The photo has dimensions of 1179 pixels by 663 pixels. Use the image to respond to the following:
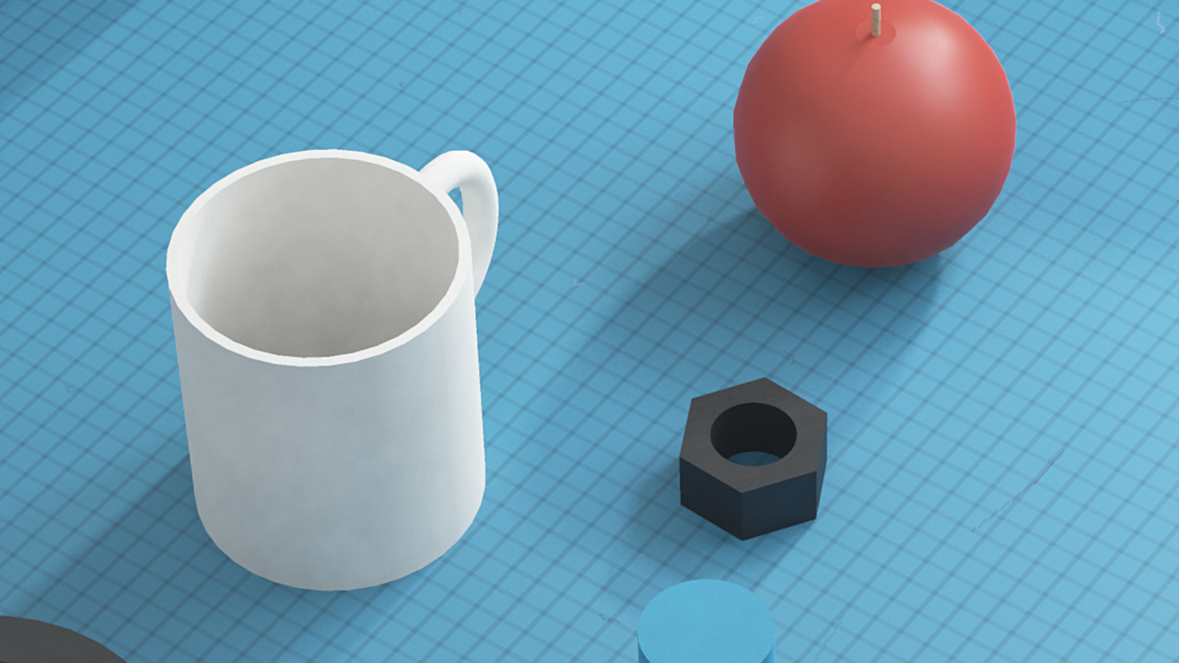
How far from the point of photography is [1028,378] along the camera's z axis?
4.821 ft

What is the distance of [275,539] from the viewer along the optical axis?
1.41 m

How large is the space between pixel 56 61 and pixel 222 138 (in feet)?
0.21

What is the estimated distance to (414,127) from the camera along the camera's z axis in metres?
1.55

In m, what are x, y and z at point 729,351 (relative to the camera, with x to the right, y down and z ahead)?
(0.040, 0.006, 1.480)

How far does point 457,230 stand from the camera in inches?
54.71

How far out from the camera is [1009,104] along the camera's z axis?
147.6 centimetres

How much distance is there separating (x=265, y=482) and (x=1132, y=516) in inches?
9.55

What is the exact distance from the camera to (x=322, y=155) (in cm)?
141.1

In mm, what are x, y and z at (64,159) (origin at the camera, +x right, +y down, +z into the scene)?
(-158, -52, 1543)

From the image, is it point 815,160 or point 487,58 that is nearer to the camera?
point 815,160

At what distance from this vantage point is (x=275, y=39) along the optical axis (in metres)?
1.58

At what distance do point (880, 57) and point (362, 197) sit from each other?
155 mm

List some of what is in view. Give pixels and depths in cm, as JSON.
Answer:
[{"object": "mug", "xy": [344, 426], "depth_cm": 137.4}]

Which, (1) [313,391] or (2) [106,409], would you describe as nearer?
(1) [313,391]

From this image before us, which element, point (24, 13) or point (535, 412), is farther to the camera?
point (24, 13)

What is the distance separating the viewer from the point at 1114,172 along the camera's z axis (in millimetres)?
1527

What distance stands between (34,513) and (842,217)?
0.798 feet
